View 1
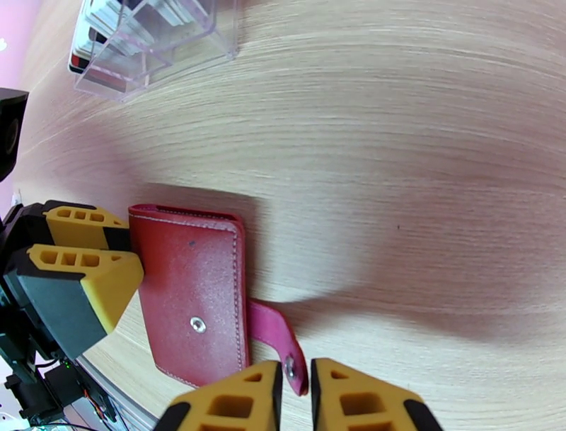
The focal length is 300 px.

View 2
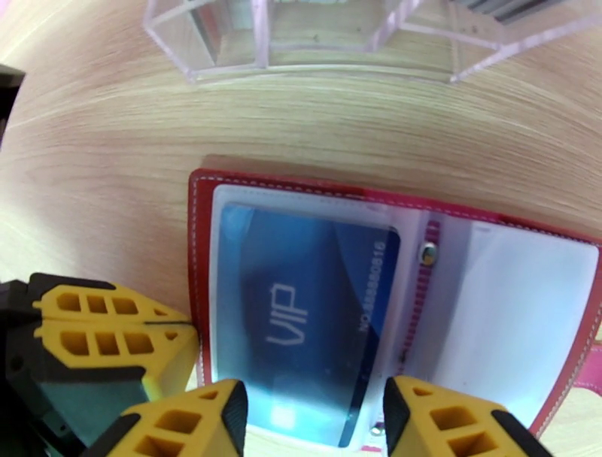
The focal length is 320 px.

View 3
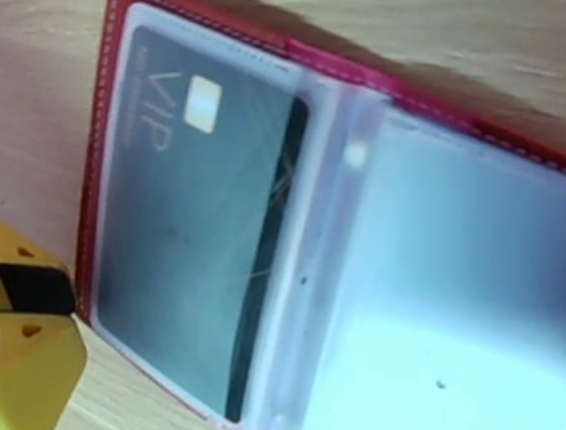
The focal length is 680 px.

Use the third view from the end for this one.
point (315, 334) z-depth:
0.125 m.
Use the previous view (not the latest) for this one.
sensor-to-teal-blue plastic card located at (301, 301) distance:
0.093 m.
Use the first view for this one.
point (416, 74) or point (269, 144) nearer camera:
Point (416, 74).
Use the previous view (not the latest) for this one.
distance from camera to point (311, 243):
0.089 m.
